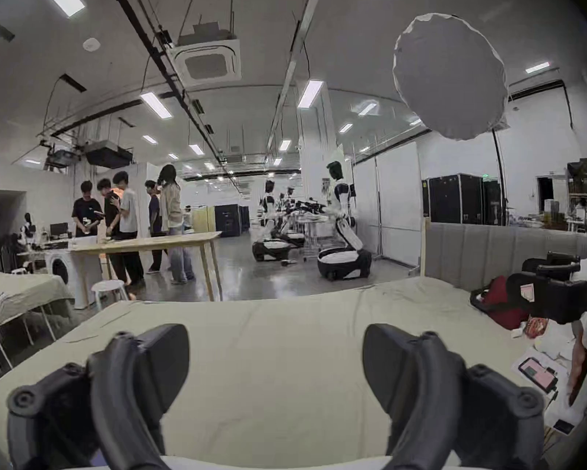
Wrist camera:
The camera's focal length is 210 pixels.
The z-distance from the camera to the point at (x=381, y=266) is 10 ft.
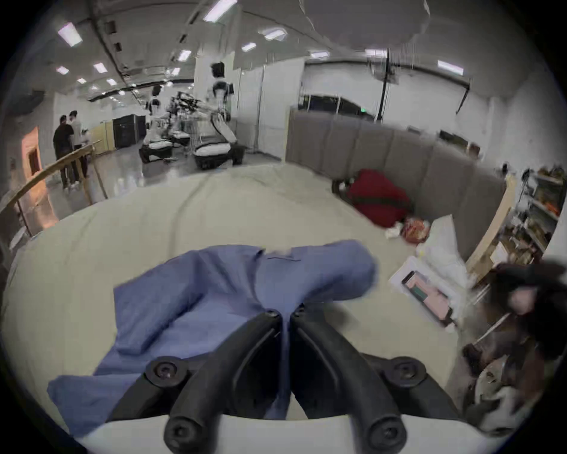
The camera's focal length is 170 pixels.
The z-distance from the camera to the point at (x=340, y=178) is 2 ft.
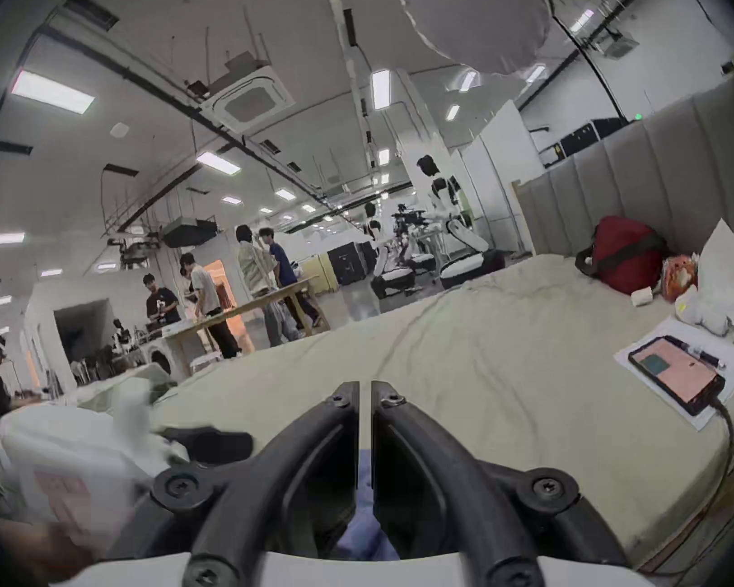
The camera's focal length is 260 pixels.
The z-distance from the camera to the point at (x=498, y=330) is 2 ft.
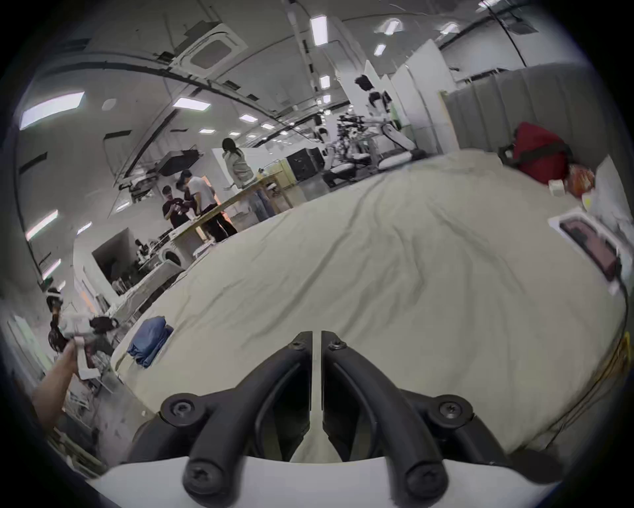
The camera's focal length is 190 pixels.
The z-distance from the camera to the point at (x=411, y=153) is 7 ft.
